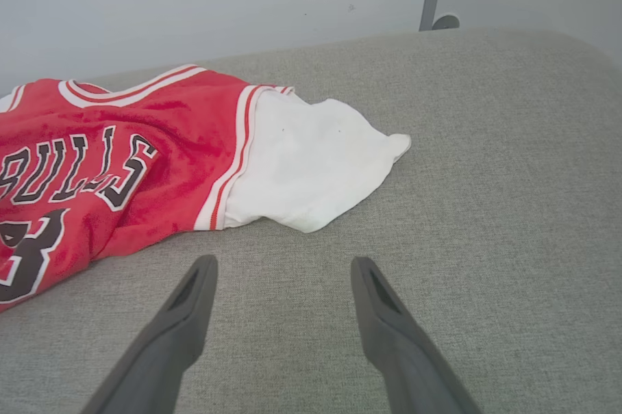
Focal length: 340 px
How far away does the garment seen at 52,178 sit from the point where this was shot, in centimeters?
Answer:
25.9 cm
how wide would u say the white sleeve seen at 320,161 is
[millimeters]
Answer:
86 mm
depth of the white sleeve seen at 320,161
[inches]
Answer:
8.9 in
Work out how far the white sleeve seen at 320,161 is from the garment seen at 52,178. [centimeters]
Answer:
20.5 cm
